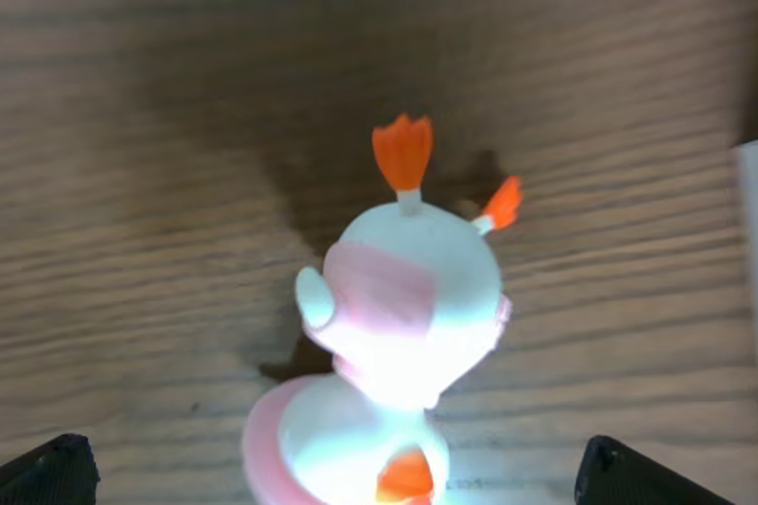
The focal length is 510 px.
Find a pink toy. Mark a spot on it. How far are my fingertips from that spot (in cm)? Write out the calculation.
Where the fingertips would meet: pixel (321, 463), depth ≈ 9.5 cm
Pink toy: pixel (405, 308), depth ≈ 13.2 cm
Forward = object depth - fingertip depth = 13.2 - 9.5 = 3.7 cm
Right of the fingertips ≈ 2.1 cm
Down from the fingertips ≈ -2.7 cm
Distance = √(forward² + right² + down²) = √(3.7² + 2.1² + (-2.7)²) = 5.0 cm
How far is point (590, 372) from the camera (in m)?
0.184
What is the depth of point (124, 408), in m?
0.187
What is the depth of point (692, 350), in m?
0.182
